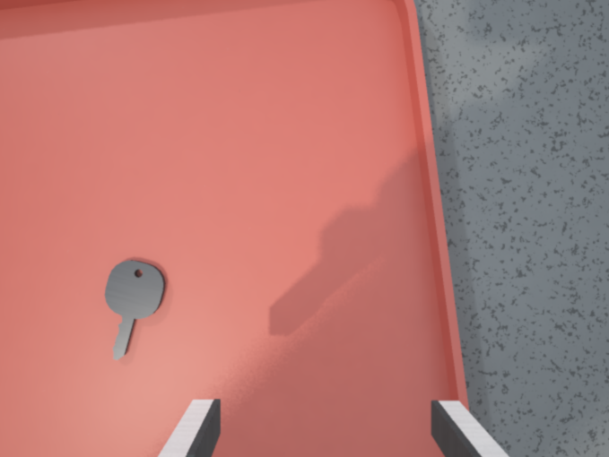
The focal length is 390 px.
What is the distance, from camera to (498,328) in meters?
0.195

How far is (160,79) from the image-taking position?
7.59 inches

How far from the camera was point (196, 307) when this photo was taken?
0.190 m

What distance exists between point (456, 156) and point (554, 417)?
138 mm

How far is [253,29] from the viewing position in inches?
7.65

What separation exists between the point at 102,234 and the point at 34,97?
0.076 meters

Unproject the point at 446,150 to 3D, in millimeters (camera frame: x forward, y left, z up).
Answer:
(197, -71, 39)

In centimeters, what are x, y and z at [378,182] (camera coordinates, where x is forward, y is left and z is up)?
(19.3, -3.7, 2.3)

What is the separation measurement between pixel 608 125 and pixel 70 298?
0.281 meters

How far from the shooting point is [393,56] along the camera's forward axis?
0.639 feet

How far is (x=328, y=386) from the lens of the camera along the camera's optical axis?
189 mm

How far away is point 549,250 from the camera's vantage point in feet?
0.643

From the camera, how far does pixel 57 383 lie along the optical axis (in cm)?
18.8

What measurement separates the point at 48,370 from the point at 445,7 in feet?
0.874

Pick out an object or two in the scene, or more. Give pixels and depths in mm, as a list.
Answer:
- key (133, 297): 186 mm
- tray (237, 219): 191 mm
